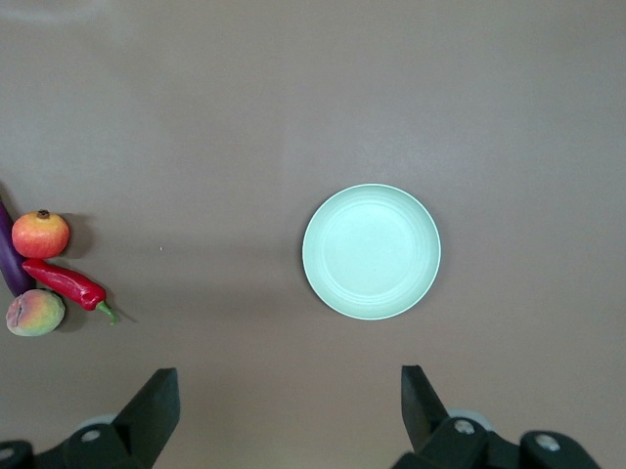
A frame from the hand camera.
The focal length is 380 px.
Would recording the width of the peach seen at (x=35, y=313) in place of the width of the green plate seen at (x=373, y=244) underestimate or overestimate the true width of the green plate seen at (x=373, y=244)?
underestimate
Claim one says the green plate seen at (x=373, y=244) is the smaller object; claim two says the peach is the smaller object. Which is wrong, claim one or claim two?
claim one
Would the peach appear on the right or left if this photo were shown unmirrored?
left
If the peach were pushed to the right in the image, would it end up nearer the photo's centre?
yes
